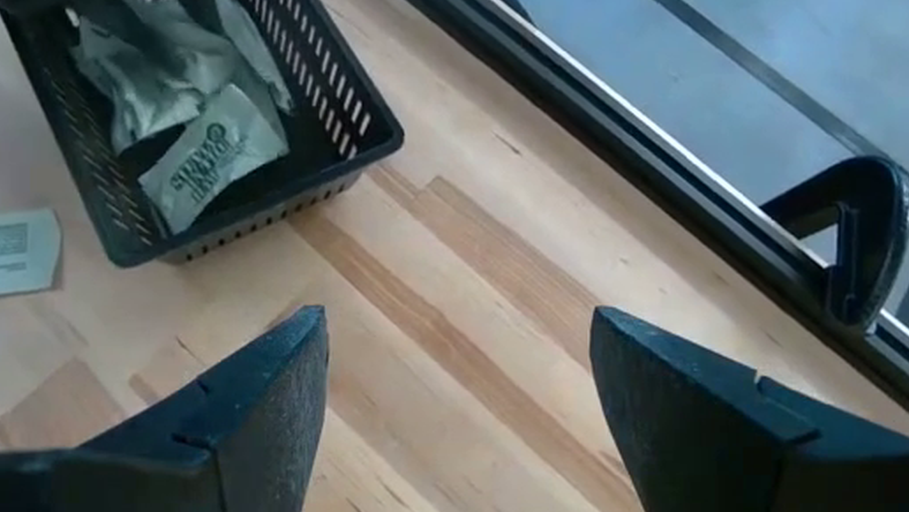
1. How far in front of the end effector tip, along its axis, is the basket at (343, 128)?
156 mm along the approach axis.
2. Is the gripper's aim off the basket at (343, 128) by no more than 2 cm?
no
